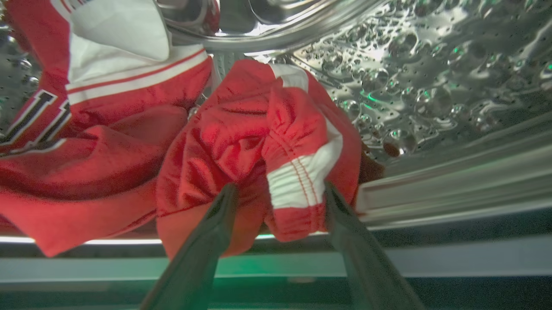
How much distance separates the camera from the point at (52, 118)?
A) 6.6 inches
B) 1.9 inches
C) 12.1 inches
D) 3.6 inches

A

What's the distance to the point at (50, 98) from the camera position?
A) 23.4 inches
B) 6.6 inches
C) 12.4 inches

B

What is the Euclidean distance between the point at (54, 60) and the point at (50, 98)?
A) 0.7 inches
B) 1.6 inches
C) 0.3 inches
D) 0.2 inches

B

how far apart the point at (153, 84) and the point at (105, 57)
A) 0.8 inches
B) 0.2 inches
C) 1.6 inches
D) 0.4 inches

C

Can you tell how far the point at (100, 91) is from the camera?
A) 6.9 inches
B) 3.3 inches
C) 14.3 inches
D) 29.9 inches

A

